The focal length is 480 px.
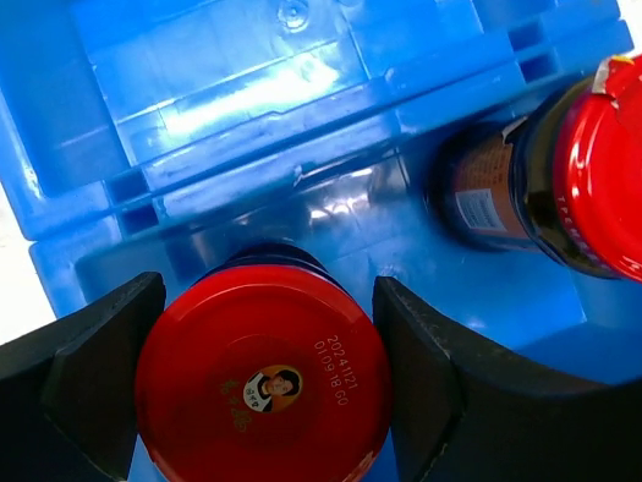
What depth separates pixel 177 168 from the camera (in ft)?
0.486

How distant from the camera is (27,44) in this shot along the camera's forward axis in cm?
17.2

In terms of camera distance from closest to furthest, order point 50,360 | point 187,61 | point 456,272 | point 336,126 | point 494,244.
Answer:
point 50,360 < point 336,126 < point 494,244 < point 187,61 < point 456,272

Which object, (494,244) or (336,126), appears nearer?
(336,126)

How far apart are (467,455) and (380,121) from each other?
10.8 cm

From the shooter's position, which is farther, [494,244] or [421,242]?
[421,242]

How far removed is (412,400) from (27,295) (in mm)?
233

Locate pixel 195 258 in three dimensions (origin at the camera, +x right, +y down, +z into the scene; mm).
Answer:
(-68, 10, 255)

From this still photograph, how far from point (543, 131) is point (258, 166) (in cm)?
8.6

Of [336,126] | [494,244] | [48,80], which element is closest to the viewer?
[336,126]

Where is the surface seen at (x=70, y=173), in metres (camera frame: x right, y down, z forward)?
(-0.091, -0.025, 0.167)

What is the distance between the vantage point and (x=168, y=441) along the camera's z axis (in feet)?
0.360

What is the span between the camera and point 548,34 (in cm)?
15.7

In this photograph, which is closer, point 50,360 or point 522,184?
point 50,360

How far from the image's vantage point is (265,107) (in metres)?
0.255

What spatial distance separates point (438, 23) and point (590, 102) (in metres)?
0.154

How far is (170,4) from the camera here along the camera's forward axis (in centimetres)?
24.8

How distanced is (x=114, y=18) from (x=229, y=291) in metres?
0.205

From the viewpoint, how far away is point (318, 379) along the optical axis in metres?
0.112

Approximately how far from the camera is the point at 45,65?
0.182 metres

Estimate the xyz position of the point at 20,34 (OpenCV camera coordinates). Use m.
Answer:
(-0.113, -0.077, 0.169)

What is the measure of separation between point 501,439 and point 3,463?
0.067m

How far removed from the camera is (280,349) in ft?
0.367
